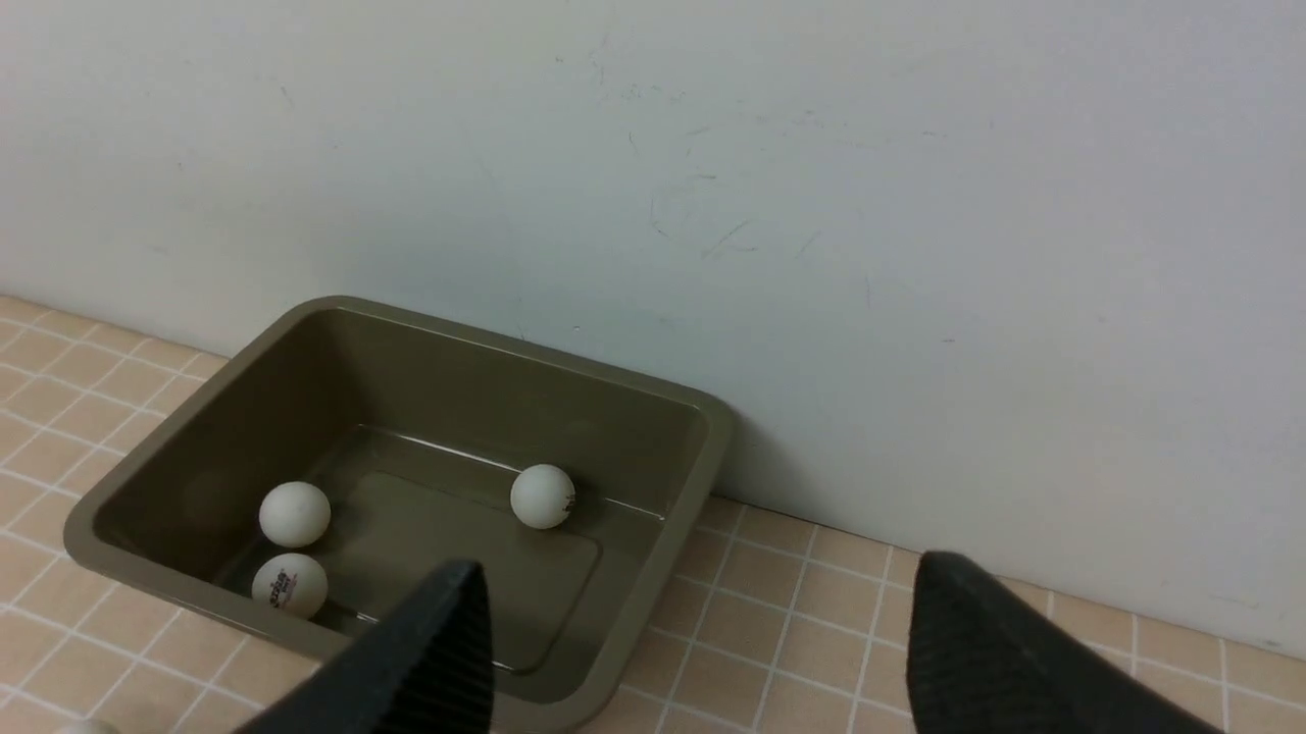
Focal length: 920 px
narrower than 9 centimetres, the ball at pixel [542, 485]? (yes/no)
yes
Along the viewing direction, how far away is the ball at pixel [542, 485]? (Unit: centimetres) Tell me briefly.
The depth of the ball at pixel [542, 485] is 56.9 centimetres.
